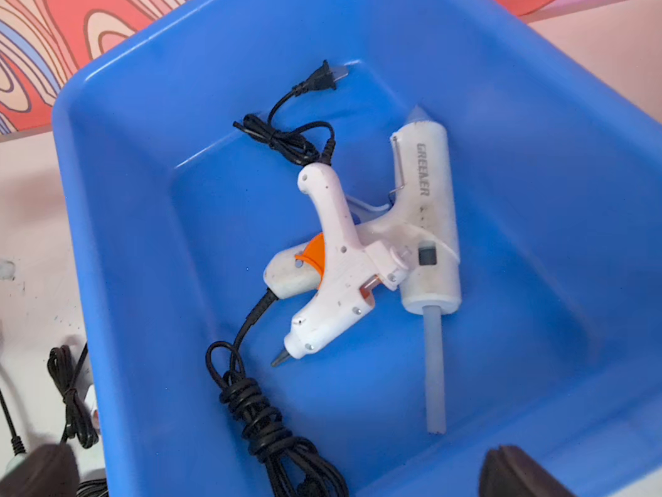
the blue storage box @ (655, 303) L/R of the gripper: right
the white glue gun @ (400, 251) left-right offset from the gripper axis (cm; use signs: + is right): +7.8
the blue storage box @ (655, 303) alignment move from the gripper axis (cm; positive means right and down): [+19.7, +4.5]
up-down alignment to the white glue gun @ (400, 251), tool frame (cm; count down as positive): +5.6
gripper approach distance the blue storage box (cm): 12.5
